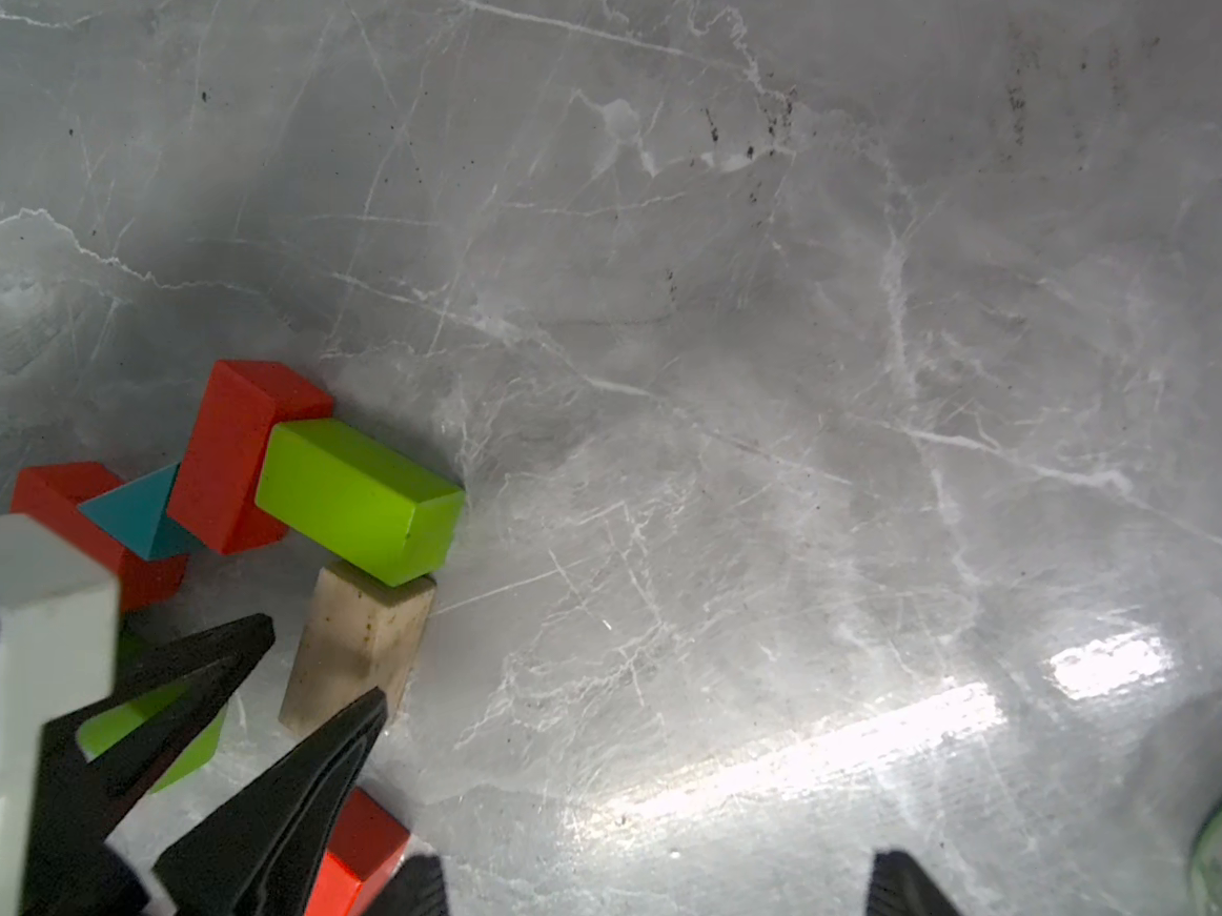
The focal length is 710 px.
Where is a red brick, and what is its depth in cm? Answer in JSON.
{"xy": [258, 394], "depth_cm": 24.2}
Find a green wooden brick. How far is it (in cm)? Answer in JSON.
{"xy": [377, 509], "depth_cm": 23.1}
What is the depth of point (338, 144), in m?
0.253
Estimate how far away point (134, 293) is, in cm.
29.0
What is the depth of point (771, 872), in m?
0.237
